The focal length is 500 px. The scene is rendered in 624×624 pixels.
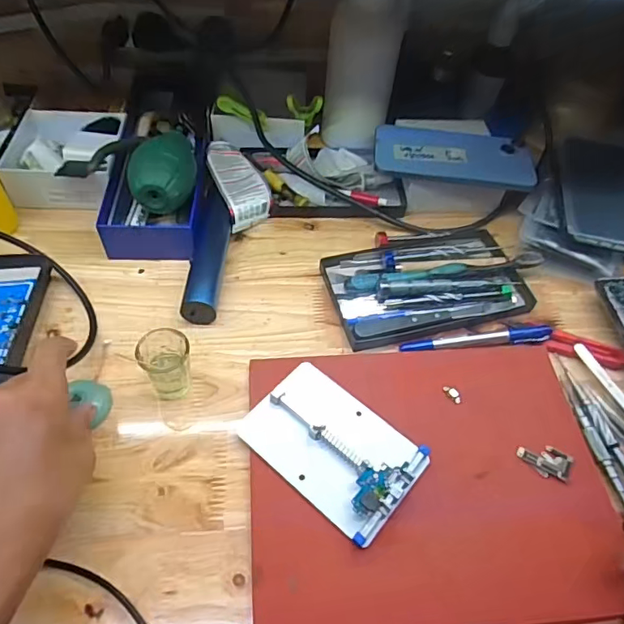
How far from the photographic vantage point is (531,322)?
443 millimetres

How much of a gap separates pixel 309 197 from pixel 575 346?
283 mm

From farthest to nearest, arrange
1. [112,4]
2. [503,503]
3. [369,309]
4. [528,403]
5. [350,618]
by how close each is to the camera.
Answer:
1. [112,4]
2. [369,309]
3. [528,403]
4. [503,503]
5. [350,618]

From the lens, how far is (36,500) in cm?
25.7

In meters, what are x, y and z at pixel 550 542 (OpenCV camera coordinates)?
(0.158, 0.152, 0.331)

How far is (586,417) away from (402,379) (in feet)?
0.468

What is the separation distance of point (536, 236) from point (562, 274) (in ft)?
0.158

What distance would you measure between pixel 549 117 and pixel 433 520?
456 mm

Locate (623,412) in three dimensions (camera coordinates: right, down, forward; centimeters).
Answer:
(24.1, 7.8, 38.7)

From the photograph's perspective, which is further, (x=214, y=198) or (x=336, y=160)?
(x=336, y=160)

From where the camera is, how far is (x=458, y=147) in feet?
1.643

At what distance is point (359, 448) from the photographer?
35.1 centimetres

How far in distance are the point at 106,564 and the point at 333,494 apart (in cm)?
14.8

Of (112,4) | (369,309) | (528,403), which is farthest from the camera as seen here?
(112,4)

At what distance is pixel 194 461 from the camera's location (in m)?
0.355

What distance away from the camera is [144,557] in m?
0.316

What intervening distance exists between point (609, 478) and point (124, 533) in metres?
0.335

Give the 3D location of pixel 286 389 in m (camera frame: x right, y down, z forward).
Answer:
(-0.019, 0.058, 0.376)

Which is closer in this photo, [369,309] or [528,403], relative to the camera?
[528,403]

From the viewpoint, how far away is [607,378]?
1.326 feet

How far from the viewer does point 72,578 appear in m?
0.304

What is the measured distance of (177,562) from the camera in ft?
1.039

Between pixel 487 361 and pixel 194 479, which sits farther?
pixel 487 361
